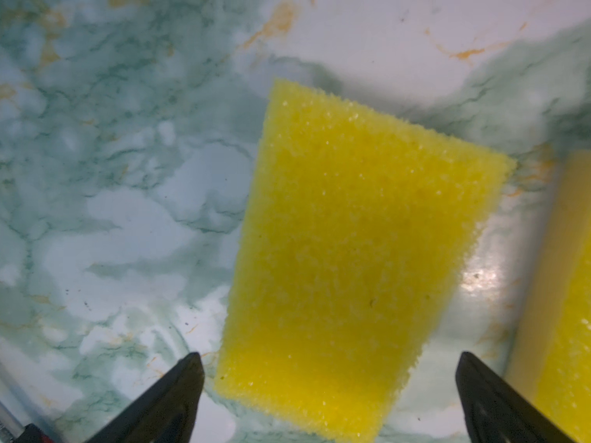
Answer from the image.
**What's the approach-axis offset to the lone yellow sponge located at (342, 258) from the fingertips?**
0.008 m

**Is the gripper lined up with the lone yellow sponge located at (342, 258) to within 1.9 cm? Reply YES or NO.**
NO

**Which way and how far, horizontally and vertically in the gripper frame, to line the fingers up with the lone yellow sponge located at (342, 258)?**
right 0.006 m / up 0.039 m

